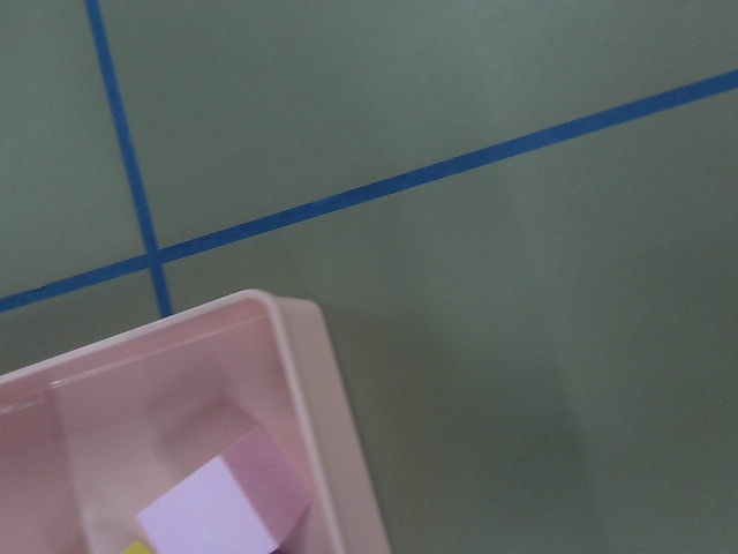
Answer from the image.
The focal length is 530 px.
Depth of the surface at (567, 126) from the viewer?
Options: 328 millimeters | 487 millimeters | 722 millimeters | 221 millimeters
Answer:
328 millimeters
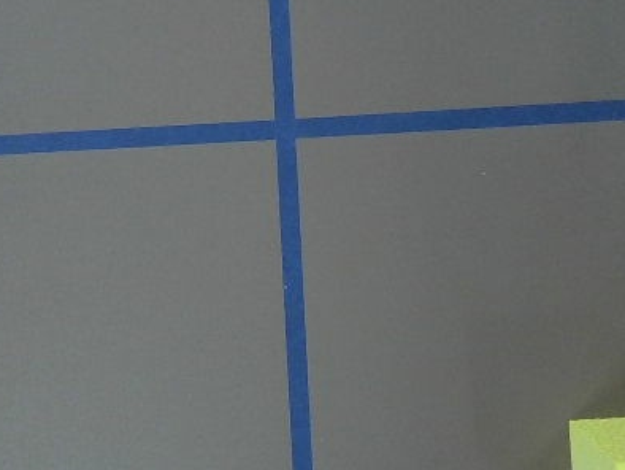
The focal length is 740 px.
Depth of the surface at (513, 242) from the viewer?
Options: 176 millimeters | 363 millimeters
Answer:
363 millimeters
